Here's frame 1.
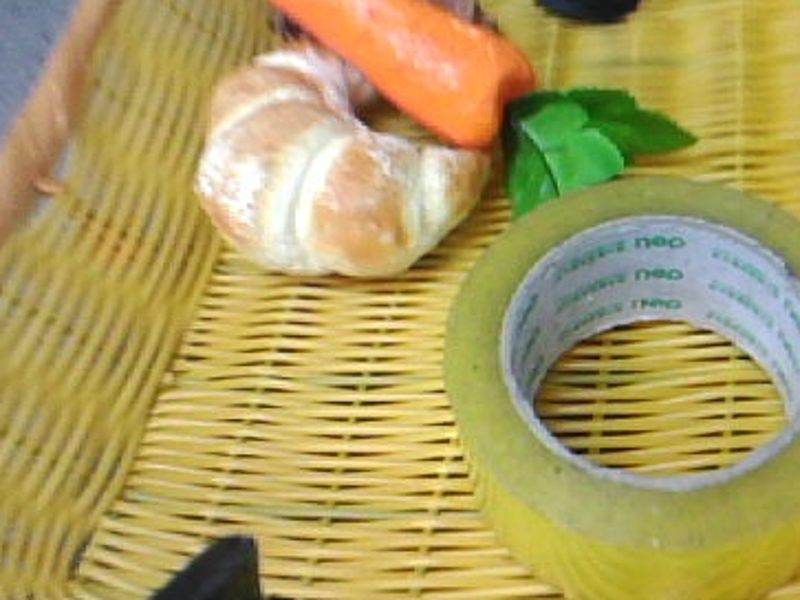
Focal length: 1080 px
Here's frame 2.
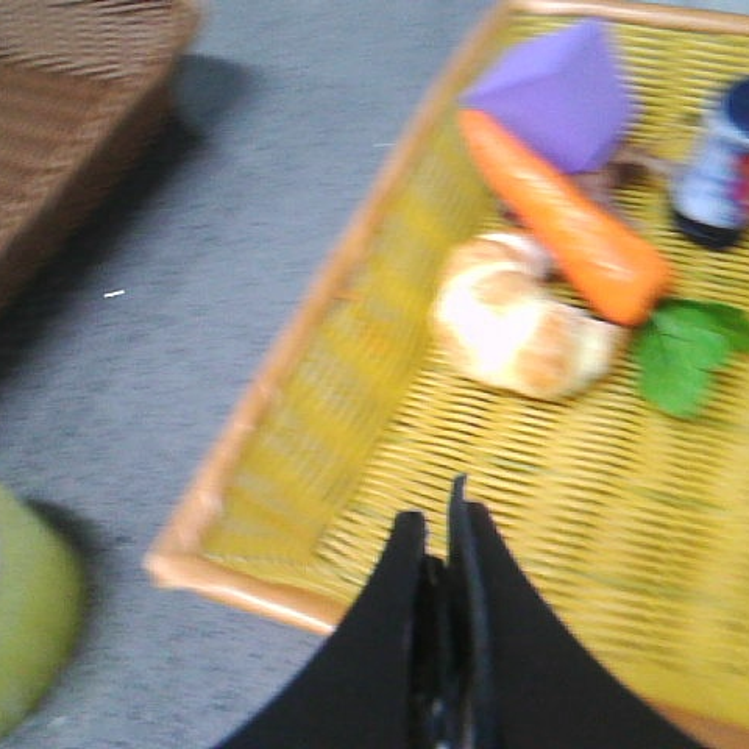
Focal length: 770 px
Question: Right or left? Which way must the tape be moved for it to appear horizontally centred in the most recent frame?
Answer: right

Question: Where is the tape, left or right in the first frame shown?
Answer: right

